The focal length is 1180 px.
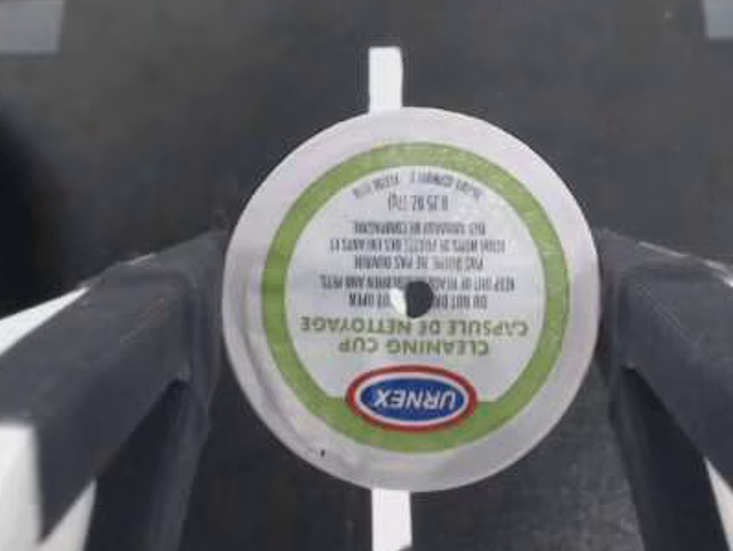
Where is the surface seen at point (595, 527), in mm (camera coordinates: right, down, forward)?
(57, 62, 292)

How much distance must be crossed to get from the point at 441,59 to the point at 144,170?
0.090 m

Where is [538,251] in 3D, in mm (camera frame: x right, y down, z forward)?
(17, -2, 115)

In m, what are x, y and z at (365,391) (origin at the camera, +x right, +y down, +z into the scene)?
(0.000, 0.011, 0.117)

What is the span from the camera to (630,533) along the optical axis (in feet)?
0.955

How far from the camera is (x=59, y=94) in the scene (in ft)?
1.115

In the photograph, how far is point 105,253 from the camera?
32.3 cm

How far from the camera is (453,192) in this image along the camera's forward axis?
11.6 centimetres

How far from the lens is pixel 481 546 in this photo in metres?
0.292

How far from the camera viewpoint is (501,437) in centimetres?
11.7

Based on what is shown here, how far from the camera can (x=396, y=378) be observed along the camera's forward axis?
0.117 m

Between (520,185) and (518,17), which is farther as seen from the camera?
(518,17)

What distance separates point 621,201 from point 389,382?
21.6 centimetres

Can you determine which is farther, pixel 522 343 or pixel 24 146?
pixel 24 146

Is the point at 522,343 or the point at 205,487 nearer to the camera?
the point at 522,343

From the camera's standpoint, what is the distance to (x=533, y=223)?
115mm

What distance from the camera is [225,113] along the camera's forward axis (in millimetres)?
335

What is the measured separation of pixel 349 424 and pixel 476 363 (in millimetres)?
14

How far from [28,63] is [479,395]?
263mm
